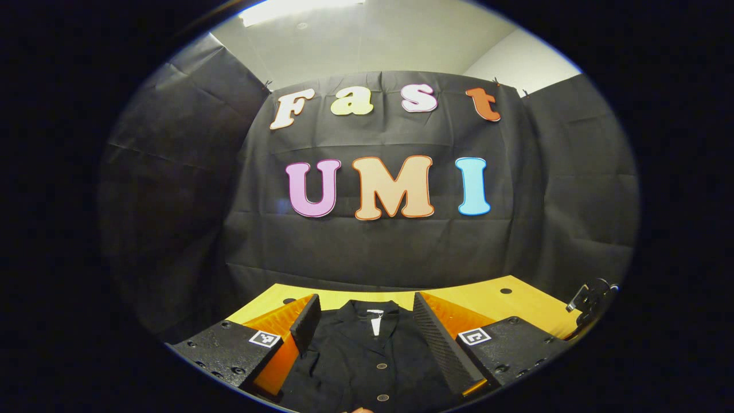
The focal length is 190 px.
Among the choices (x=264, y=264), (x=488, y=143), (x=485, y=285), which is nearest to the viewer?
(x=485, y=285)

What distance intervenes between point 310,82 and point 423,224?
1161mm

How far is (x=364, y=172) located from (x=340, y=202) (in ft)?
0.589

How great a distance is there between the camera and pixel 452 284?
704 millimetres

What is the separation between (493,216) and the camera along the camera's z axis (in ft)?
2.221

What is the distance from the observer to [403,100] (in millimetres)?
740

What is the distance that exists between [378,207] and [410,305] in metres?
0.458

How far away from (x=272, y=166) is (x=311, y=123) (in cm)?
33.4

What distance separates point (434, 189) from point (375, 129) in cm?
40.5

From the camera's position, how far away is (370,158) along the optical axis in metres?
0.763

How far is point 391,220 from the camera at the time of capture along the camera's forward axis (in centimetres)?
74.6

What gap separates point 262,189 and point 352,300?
2.494 ft

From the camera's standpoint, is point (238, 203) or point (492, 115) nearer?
point (492, 115)

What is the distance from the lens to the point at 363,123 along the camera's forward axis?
78.1 centimetres

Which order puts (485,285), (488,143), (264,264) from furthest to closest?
(264,264) → (488,143) → (485,285)

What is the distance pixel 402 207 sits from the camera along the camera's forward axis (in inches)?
29.26

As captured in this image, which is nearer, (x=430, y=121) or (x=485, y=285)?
(x=485, y=285)

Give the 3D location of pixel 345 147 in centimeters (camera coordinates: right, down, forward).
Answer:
(-9.8, -31.9, 78.8)

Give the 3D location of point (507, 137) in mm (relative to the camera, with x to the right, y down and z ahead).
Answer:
(722, -416, 650)

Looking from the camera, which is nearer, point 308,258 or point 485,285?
point 485,285

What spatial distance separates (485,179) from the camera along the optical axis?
0.684m

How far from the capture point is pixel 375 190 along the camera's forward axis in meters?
0.758

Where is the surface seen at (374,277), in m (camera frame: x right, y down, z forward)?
(0.035, 0.348, 0.754)
